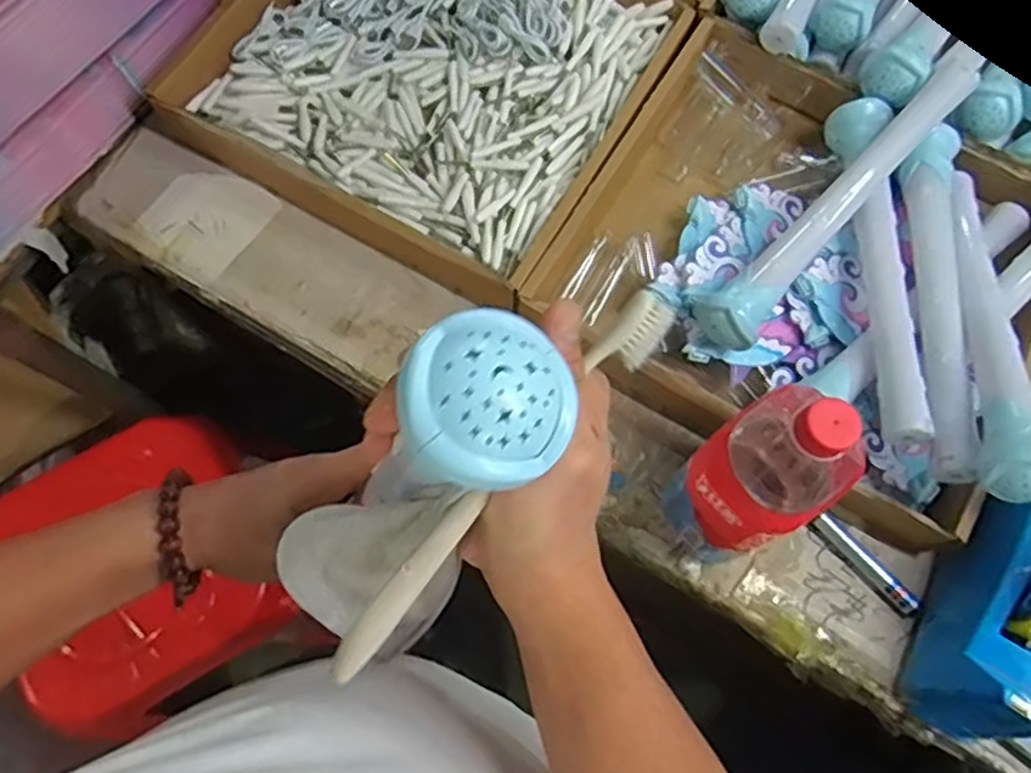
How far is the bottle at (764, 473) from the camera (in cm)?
48.9
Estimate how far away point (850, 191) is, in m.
0.576
